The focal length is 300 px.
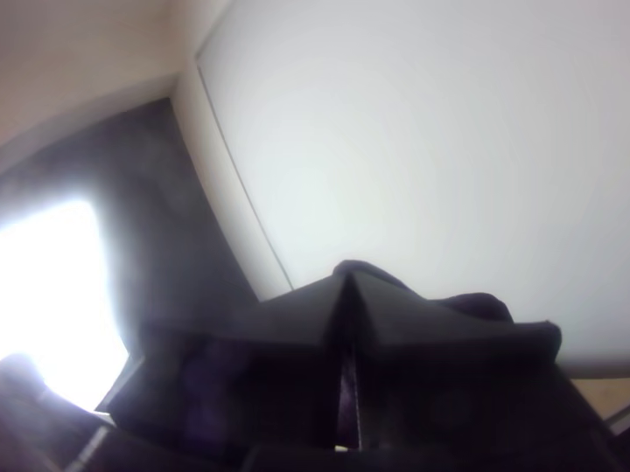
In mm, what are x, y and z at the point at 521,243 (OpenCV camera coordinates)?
(415, 27, 505)

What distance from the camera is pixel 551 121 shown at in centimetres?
35.9

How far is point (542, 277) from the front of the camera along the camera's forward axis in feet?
1.629

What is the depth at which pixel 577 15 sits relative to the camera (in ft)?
0.738

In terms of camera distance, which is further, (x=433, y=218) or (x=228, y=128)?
(x=228, y=128)

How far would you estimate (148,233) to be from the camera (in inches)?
58.87

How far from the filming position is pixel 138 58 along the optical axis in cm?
104.3

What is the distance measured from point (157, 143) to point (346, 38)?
1333 mm

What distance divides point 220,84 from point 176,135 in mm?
669

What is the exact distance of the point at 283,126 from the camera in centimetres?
87.3

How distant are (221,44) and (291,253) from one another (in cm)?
86.1

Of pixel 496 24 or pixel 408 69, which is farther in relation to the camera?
pixel 408 69

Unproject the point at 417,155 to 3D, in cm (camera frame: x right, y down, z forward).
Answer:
(21.8, -17.1, 59.8)

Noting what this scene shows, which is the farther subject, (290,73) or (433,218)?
(290,73)

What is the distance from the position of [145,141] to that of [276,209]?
96.3cm

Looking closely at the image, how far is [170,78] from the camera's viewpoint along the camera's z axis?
120.1 centimetres

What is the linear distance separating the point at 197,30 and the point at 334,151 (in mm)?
878

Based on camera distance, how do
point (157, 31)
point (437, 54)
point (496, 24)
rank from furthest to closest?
point (157, 31)
point (437, 54)
point (496, 24)

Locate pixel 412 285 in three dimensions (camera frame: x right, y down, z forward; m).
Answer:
(0.266, 0.142, 0.798)

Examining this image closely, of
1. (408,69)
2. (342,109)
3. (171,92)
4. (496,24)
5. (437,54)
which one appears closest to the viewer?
(496,24)

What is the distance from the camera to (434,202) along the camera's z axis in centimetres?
62.3

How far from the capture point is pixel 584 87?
0.285 m

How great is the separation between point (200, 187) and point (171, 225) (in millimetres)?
279
